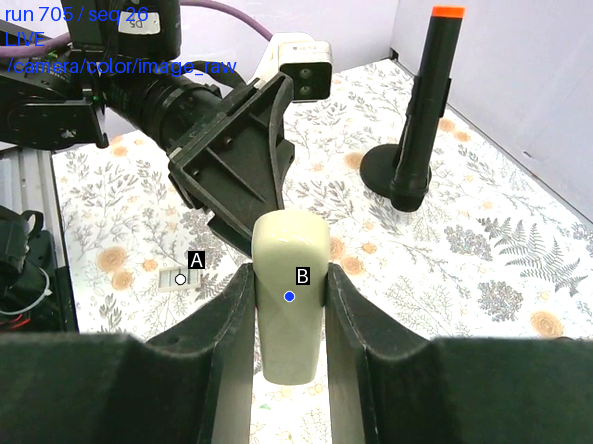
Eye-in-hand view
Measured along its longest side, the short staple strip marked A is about six centimetres.
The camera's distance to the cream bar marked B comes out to thirteen centimetres.
